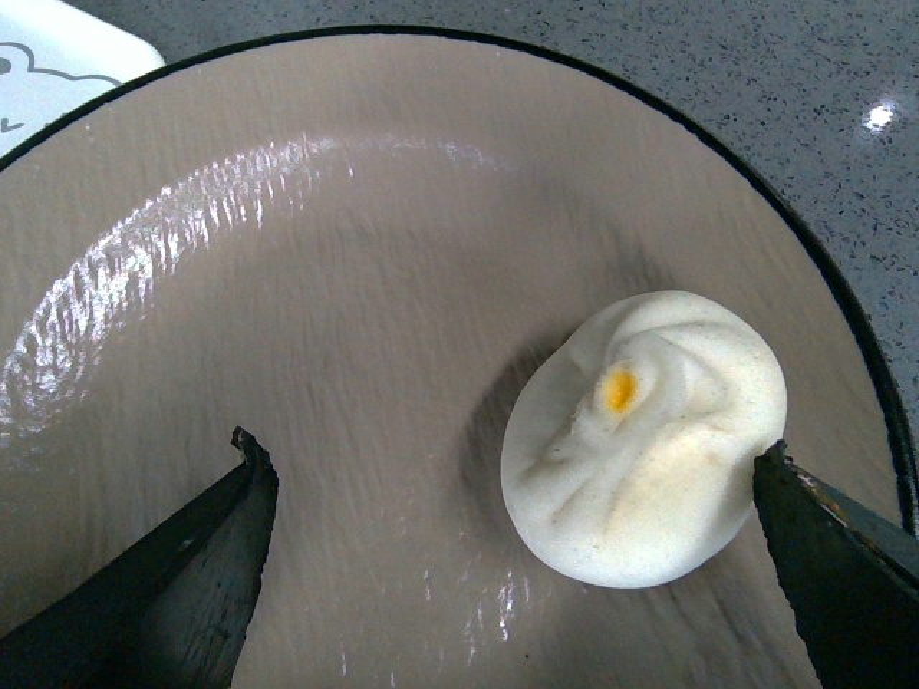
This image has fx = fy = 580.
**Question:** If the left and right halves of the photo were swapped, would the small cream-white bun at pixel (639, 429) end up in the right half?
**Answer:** no

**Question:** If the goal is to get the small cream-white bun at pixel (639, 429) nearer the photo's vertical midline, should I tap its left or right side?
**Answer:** right

